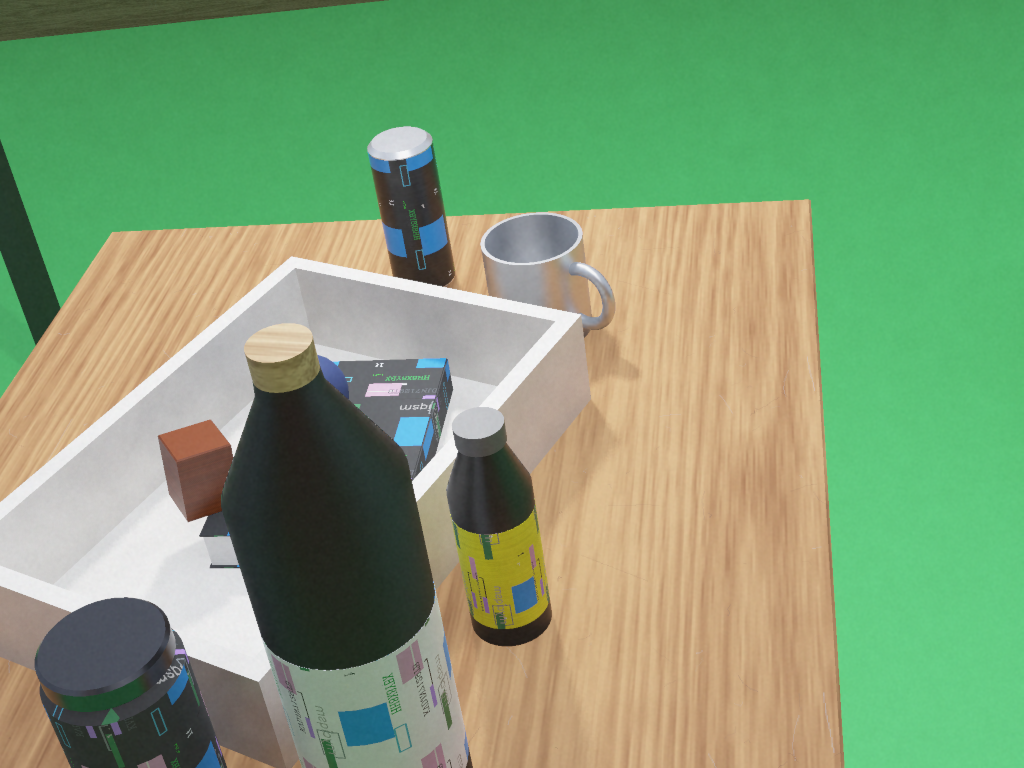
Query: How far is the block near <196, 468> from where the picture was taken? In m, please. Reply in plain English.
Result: About 0.981 m from the camera.
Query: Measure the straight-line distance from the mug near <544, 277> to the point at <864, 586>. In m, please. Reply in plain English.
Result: Looks like 1.245 m.
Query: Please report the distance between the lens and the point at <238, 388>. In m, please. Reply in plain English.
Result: 1.145 m.
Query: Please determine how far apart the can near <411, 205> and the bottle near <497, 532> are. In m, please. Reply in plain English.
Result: Straight line: 0.420 m.
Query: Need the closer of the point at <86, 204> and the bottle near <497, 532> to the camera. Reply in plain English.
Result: The bottle near <497, 532>, it seems.
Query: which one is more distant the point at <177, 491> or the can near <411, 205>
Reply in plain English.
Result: The can near <411, 205> lies farther out.
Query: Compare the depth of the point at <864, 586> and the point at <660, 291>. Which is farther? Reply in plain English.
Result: Probably the point at <864, 586>.
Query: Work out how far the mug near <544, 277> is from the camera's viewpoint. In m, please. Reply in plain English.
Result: The depth is 1.129 m.
